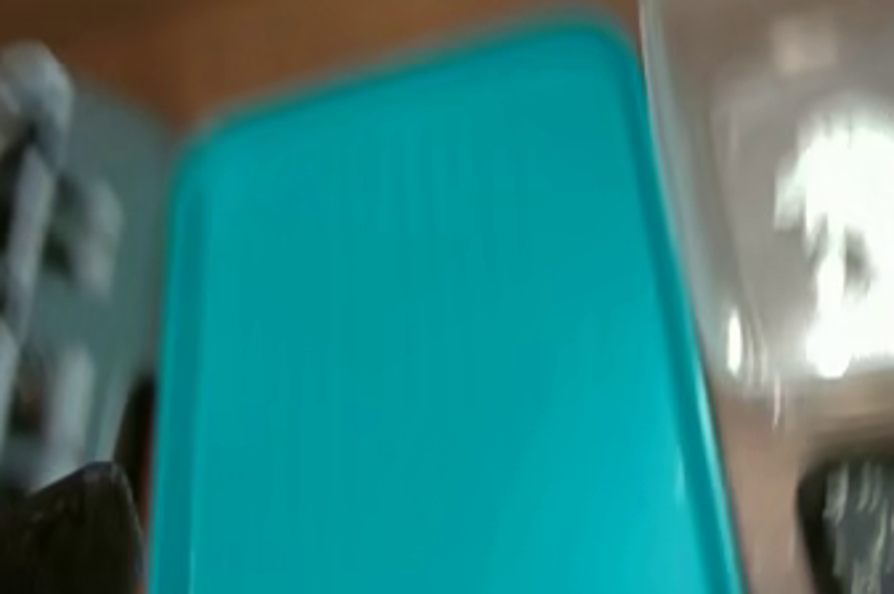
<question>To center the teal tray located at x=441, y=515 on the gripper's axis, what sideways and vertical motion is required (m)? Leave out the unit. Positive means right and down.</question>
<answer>[-0.053, +0.248]</answer>
